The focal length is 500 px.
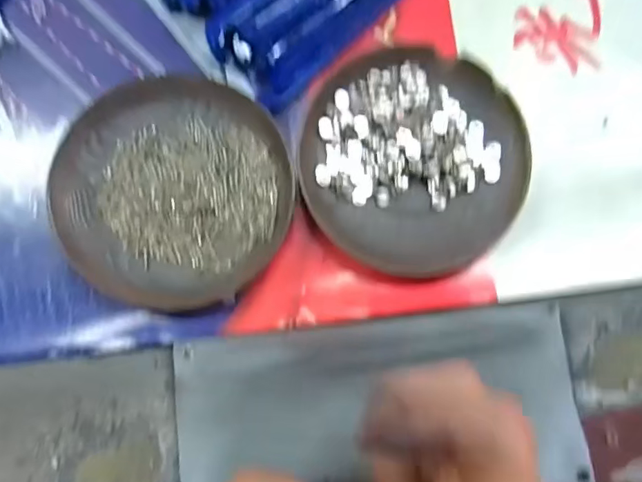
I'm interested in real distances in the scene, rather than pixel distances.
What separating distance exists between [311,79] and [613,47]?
0.547ft

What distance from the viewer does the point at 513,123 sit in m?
0.26

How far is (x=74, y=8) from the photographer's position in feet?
0.94

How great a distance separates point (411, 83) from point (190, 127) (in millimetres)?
116

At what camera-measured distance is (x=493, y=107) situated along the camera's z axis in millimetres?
262

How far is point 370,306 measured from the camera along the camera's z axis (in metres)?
0.25

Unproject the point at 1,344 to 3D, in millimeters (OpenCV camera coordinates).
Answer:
(-161, 53, 256)

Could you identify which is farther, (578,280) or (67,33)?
(67,33)

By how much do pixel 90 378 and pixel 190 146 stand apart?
0.421 ft

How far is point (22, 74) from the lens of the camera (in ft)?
0.92

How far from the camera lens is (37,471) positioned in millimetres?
247

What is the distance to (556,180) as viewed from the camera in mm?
263

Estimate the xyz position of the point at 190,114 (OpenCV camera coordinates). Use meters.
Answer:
(-0.067, -0.064, 0.267)

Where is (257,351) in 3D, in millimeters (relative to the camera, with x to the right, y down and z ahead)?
(-31, 55, 244)

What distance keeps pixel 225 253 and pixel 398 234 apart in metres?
0.09

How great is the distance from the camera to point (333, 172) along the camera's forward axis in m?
0.26

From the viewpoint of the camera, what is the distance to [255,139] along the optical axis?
0.26 m

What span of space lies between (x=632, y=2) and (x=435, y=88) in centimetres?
12.5

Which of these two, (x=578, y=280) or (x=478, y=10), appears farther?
(x=478, y=10)

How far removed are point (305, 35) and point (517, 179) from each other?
0.442 feet

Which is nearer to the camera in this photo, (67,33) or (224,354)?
(224,354)
